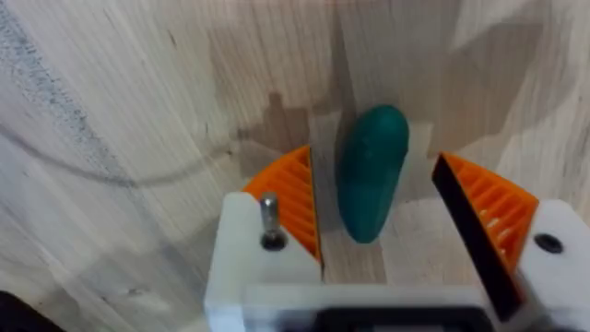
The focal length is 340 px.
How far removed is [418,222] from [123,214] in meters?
0.19

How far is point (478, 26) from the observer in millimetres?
164

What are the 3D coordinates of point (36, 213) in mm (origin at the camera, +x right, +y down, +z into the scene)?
(-158, 27, 207)

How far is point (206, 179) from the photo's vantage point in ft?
0.66

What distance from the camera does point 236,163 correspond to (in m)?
0.20

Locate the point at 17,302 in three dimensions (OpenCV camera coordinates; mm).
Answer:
(-201, 98, 246)

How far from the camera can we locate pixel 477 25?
0.538ft

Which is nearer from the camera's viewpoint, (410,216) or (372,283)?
(410,216)

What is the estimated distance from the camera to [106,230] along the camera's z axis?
216mm

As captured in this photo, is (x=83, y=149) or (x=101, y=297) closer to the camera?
(x=83, y=149)

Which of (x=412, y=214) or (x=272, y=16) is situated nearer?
(x=272, y=16)

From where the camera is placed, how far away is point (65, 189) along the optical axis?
0.651 ft

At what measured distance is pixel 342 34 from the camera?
6.41 inches

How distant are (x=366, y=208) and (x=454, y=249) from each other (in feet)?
0.30

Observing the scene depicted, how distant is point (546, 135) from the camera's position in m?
0.20

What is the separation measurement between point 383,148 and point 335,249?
0.09 metres

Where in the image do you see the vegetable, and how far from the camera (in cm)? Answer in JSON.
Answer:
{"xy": [370, 172], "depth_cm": 18.0}

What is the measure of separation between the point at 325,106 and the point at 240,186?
0.231ft
